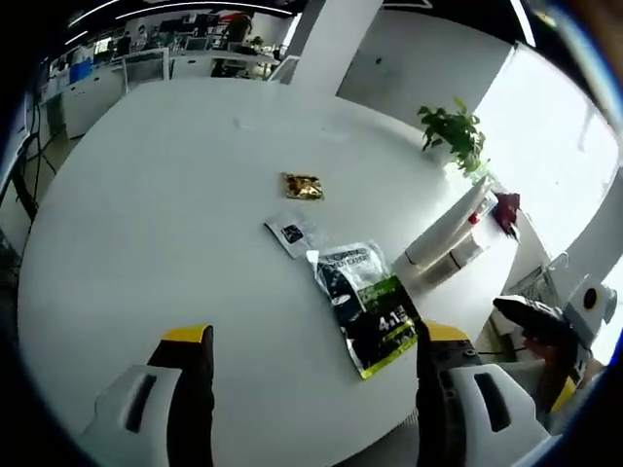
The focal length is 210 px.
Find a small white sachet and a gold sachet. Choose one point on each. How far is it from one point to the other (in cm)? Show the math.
Small white sachet: pixel (291, 233), depth ≈ 26.2 cm
Gold sachet: pixel (303, 186), depth ≈ 33.1 cm
Difference across the image ≈ 7.8 cm
Depth difference = 33.1 - 26.2 = 6.9 cm
Distance = √(difference across the image² + depth difference²) = √(7.8² + 6.9²) = 10.4 cm
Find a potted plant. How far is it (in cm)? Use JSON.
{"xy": [456, 131], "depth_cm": 66.7}
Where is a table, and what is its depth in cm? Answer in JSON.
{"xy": [146, 214], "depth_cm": 19.8}
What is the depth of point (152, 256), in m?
0.174
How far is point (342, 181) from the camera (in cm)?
38.5
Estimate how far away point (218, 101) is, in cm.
47.3
